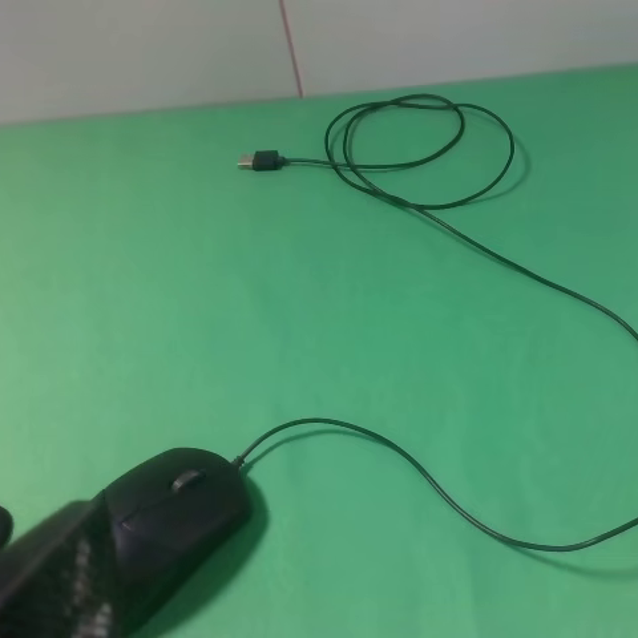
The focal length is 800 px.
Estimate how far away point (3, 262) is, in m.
0.56
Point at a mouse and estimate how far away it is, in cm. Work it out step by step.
Pixel: (177, 505)
Edge pixels: (116, 481), (199, 566)
Span in the image = √((199 - 116)² + (566 - 481)²) = 119 px
True span ≈ 5.9 cm
Distance = focal length × true span / span in the image = 800 × 5.9 / 119 = 39.7 cm
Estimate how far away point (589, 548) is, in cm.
38.2
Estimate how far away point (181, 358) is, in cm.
48.8
